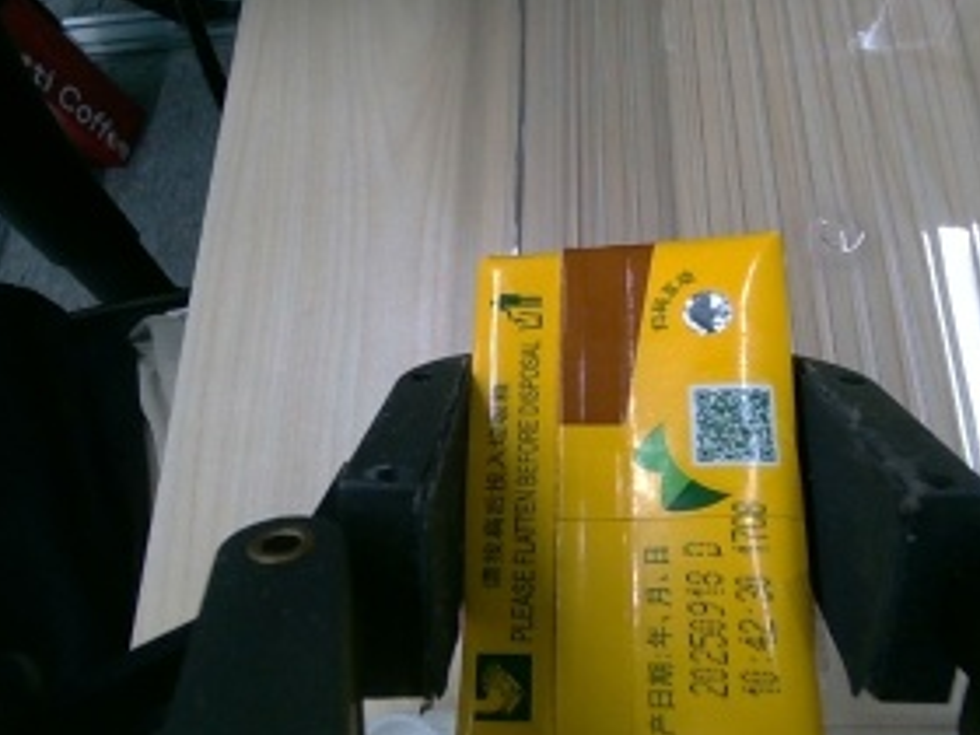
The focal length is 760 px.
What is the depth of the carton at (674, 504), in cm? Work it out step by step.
True size: about 3.2 cm
Endpoints: (467, 504), (803, 504)
Apparent size = 803 - 467 = 336 px
Depth = focal length * true size / apparent size = 760 * 3.2 / 336 = 7.2 cm
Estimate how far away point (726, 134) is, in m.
0.237
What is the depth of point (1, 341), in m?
0.342
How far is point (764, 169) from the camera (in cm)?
23.1
